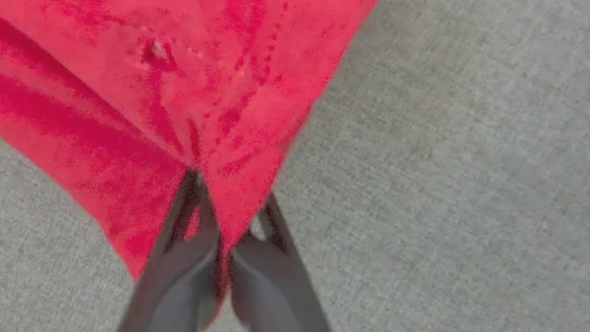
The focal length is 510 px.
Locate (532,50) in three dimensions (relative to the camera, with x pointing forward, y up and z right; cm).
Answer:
(16.7, 3.6, 7.4)

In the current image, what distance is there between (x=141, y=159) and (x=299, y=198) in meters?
0.052

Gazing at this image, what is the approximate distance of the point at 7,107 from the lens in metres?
0.148

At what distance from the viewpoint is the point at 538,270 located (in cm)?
17.8

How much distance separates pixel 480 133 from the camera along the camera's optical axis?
0.170m

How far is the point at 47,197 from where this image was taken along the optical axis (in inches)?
6.48

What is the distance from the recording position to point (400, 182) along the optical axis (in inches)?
6.70

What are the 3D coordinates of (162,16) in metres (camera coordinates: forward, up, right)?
(0.139, 0.042, -0.038)

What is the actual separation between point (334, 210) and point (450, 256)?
0.131 ft

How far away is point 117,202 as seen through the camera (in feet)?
0.502

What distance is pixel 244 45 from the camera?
0.136 meters

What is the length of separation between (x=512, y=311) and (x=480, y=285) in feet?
0.045

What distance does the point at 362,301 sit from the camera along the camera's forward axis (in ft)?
0.578

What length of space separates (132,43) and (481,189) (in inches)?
4.60

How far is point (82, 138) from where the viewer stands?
5.92 inches

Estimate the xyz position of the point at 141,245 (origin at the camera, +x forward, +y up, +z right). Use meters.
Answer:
(0.153, -0.024, -0.046)

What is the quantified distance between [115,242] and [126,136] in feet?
0.110

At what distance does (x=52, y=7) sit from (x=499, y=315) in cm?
16.9
